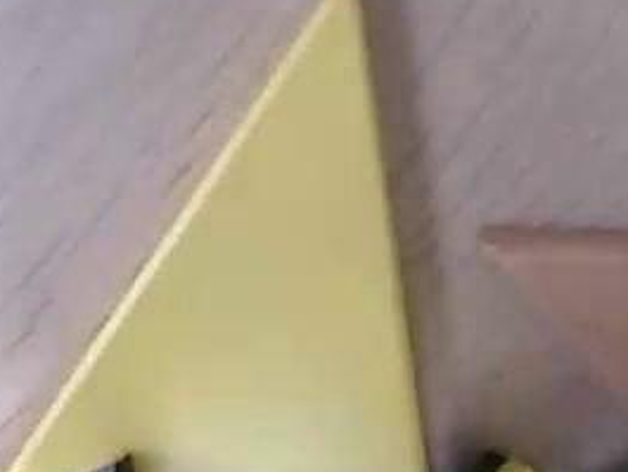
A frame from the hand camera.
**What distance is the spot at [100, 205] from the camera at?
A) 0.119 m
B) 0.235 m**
A) 0.119 m

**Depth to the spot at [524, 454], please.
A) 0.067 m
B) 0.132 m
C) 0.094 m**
B) 0.132 m

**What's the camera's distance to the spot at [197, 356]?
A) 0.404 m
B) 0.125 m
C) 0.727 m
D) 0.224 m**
B) 0.125 m

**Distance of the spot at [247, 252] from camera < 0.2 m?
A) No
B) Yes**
B) Yes

